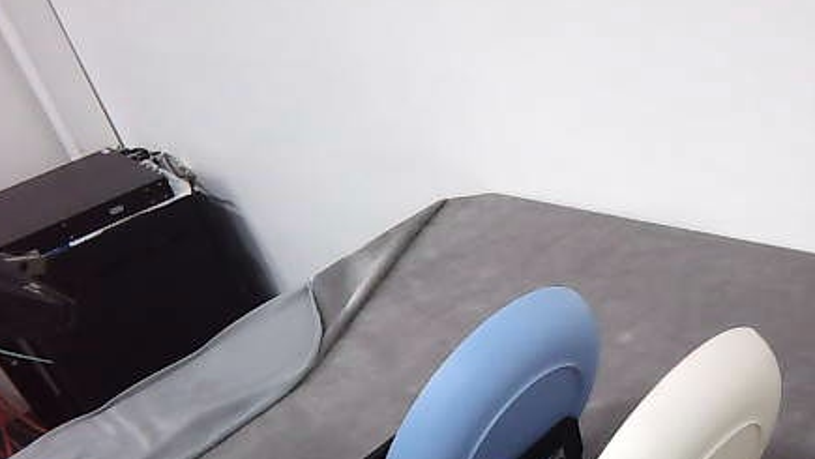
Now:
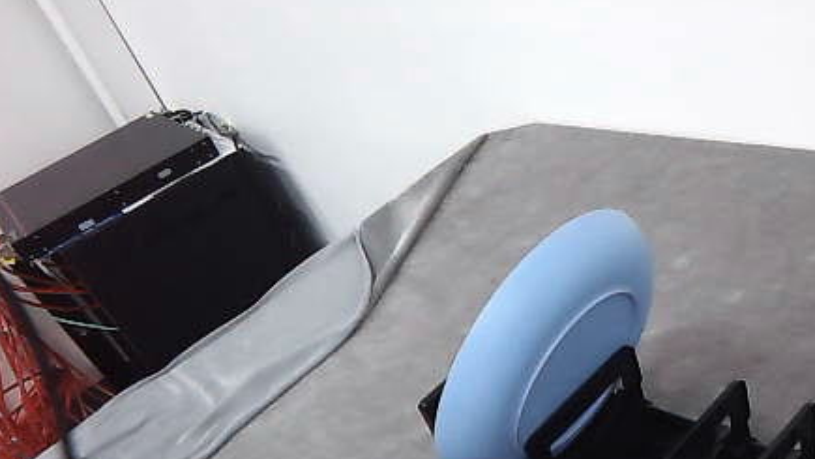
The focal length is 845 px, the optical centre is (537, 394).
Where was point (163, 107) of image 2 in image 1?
[120, 144]
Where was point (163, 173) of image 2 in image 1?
[115, 209]
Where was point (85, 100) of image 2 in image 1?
[40, 130]
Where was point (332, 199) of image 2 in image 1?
[286, 247]
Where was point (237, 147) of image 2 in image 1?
[192, 189]
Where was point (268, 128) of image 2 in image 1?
[225, 173]
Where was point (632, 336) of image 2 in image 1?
[575, 408]
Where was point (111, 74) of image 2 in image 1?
[70, 107]
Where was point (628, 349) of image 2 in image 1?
[571, 420]
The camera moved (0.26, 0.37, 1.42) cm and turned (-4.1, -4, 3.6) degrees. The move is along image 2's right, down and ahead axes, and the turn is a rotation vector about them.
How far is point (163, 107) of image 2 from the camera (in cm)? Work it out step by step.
Match in image 1: (120, 144)
Lens distortion: small
Without the rotation = (120, 144) rotated by (4.1, 4, -3.6) degrees = (166, 111)
Disparity in y = 111 - 107 = 4 px, too small to triangulate
Depth by eye ~ 203.0 cm
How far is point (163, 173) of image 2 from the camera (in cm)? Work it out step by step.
Match in image 1: (115, 209)
Lens distortion: small
Without the rotation = (115, 209) rotated by (4.1, 4, -3.6) degrees = (168, 176)
Disparity in x = 168 - 163 = 5 px, too small to triangulate
Depth by eye ~ 171.9 cm
